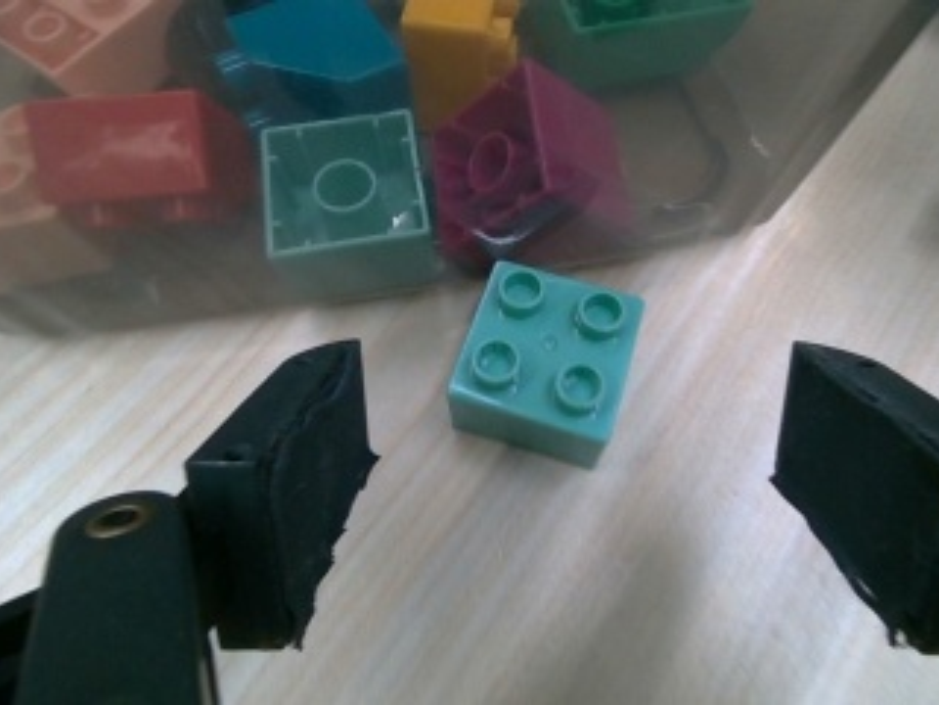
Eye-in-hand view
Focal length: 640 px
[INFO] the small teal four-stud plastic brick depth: 0.122 meters
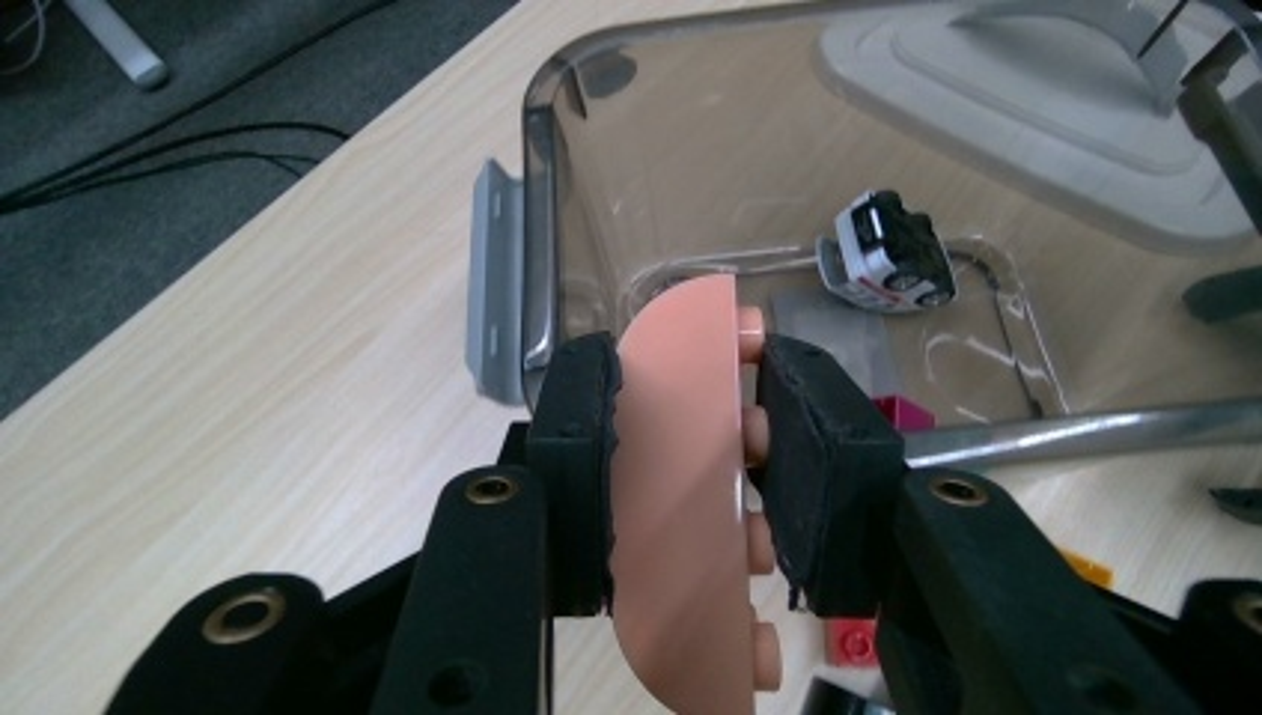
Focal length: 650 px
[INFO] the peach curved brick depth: 0.096 meters
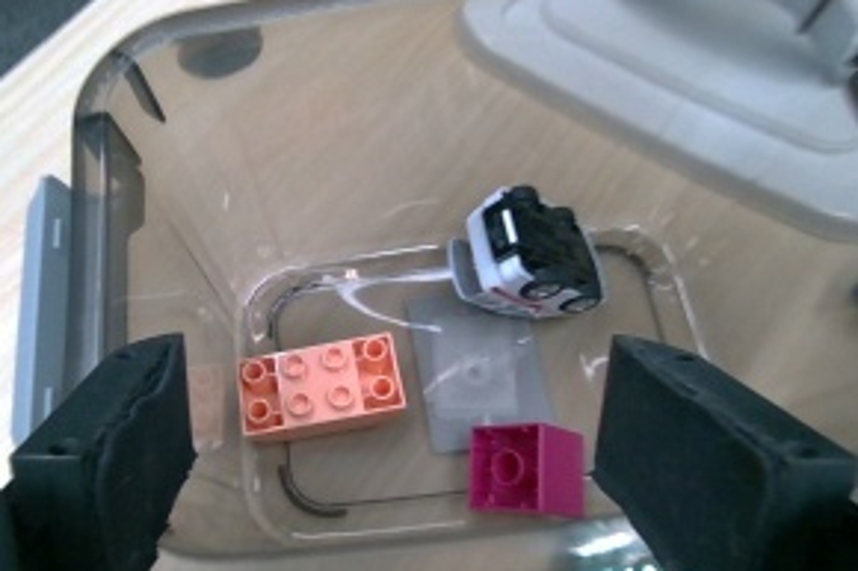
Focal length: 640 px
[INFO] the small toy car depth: 0.233 meters
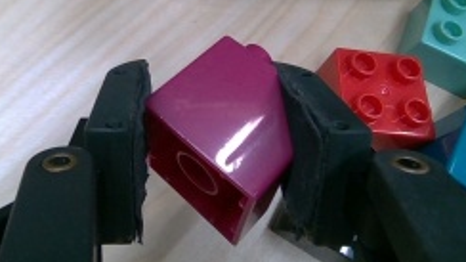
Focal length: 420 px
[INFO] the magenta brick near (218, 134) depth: 0.089 meters
